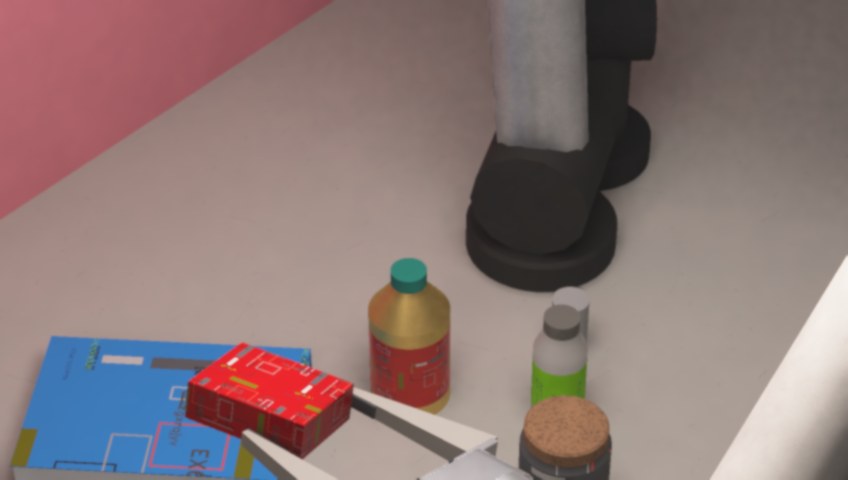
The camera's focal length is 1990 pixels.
The distance between the lens and the box at (269, 399) is 128 cm.
Seen from the camera, the jar at (565, 440) lies at a depth of 151 cm.
From the lens, the spot at (538, 264) is about 178 cm away.
